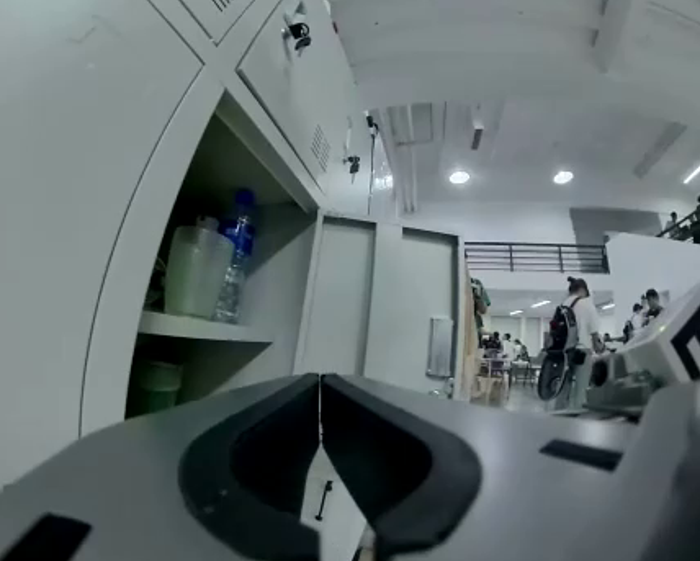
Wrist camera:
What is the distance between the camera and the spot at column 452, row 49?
44.8 in.
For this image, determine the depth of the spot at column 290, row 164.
11.7 in.
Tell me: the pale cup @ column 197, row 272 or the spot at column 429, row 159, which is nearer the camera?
The pale cup @ column 197, row 272.
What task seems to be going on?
The gripper seems to be working at an open locker, perhaps to fetch or store something.
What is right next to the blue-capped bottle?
A pale translucent container.
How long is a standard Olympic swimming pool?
An Olympic swimming pool is 50 metres long.
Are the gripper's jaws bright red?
No, they're black.
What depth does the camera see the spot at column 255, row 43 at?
7.6 in.
